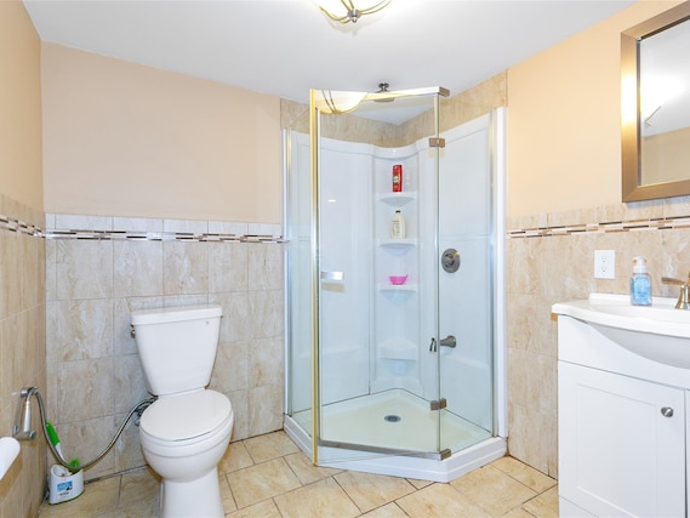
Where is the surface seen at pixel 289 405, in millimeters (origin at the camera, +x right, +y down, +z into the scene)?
(-354, 931, 2302)

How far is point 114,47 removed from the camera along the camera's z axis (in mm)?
1796

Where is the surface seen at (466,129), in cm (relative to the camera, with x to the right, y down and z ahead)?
(71, -76, 211)

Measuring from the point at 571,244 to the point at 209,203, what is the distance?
1920 mm

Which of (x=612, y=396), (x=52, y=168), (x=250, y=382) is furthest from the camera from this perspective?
(x=250, y=382)

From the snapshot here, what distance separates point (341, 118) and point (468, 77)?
0.78 meters

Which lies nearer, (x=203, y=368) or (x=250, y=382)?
(x=203, y=368)

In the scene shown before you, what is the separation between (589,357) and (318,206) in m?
1.45

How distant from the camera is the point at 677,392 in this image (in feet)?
3.62

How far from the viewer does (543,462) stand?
1813 millimetres

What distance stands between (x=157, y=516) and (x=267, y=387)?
32.8 inches

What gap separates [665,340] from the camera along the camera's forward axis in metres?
1.04

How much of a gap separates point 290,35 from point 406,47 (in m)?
0.57

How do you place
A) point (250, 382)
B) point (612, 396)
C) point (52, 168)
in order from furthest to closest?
point (250, 382), point (52, 168), point (612, 396)

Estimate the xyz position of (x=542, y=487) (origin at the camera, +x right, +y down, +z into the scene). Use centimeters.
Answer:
(94, 108, 171)

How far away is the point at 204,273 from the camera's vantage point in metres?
2.07

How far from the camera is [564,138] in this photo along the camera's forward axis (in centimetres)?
173

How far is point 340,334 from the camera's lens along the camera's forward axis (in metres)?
2.34

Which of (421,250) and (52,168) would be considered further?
(421,250)

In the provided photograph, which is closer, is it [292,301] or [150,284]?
[150,284]

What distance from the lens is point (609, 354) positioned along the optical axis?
1.27 metres

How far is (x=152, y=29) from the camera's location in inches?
65.0

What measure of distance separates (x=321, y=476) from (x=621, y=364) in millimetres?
1410
